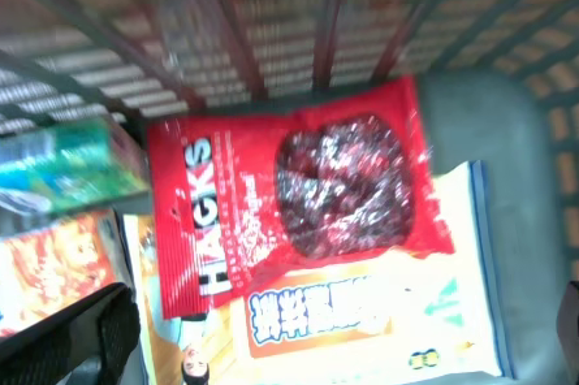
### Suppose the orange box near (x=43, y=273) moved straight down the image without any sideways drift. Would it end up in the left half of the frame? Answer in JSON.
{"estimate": "yes"}

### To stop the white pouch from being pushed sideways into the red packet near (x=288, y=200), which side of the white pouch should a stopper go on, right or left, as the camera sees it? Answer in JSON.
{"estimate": "left"}

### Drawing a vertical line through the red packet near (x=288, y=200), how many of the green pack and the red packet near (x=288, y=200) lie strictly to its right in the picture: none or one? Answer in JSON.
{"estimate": "none"}

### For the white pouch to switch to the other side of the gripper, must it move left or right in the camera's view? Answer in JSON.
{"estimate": "left"}

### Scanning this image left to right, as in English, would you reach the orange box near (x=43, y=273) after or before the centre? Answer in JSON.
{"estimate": "before"}

